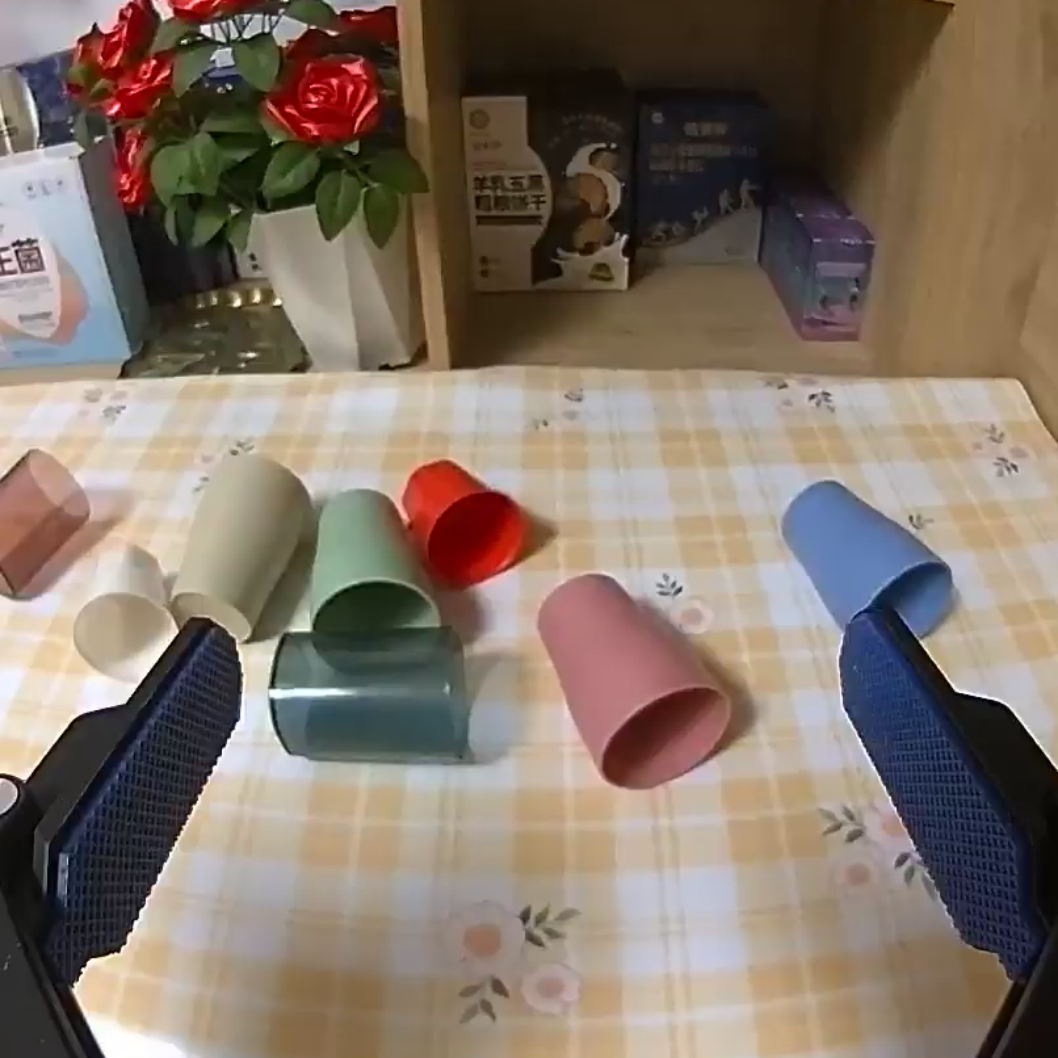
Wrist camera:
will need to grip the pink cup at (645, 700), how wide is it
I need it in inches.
Roughly 2.6 inches.
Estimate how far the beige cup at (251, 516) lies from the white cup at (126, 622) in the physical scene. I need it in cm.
approx 10.4 centimeters
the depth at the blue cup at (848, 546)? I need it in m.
0.450 meters from the camera.
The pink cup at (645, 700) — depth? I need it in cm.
Maybe 35.1 centimeters.
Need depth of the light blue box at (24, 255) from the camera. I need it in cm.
The depth is 74.4 centimeters.
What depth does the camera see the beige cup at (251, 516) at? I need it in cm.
Depth: 48.0 centimeters.
